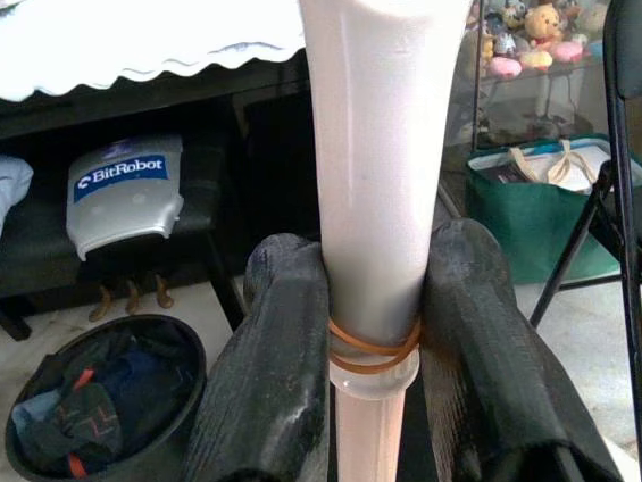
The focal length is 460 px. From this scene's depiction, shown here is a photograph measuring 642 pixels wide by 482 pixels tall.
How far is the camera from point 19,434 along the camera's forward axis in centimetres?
68.2

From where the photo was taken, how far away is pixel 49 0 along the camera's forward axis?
570 mm

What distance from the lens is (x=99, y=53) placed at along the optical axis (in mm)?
593

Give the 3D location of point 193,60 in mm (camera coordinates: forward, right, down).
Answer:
(602, -165, -234)

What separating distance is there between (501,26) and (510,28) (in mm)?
23

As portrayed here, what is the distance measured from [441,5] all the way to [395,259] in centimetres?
4.1

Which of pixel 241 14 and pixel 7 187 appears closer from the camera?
pixel 241 14

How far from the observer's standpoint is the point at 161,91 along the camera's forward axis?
634 mm

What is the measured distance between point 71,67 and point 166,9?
0.146m

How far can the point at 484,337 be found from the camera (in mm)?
65

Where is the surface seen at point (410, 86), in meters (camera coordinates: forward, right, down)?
(0.064, 0.013, -0.022)

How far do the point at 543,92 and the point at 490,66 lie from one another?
0.285m

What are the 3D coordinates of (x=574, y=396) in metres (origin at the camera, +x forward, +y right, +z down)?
(0.061, 0.034, 0.021)

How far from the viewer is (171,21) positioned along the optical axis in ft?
1.894

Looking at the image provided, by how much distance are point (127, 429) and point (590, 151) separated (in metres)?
1.060

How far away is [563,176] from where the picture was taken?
3.201 ft

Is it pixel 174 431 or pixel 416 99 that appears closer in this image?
pixel 416 99

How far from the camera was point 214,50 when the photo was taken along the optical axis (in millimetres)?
596

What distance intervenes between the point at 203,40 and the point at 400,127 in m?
0.597

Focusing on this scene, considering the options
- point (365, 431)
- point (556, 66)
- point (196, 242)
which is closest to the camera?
point (365, 431)

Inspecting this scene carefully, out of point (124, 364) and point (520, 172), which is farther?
point (520, 172)

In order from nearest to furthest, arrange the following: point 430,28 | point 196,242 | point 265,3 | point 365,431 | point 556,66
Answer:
point 430,28 < point 365,431 < point 265,3 < point 196,242 < point 556,66

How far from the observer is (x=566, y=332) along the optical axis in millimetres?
966
